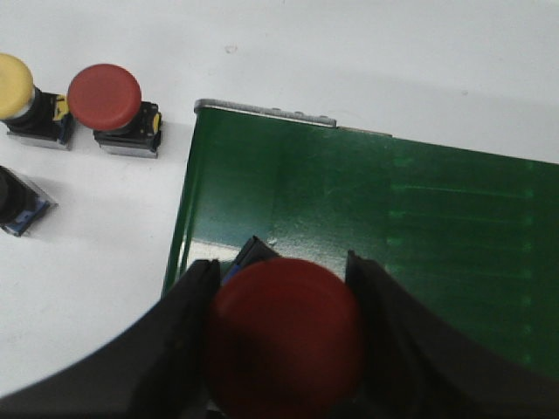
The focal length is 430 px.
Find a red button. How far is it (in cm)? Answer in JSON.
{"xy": [103, 92], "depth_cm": 23.2}
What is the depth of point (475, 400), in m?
0.061
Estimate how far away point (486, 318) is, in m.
0.229
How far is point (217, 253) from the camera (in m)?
0.226
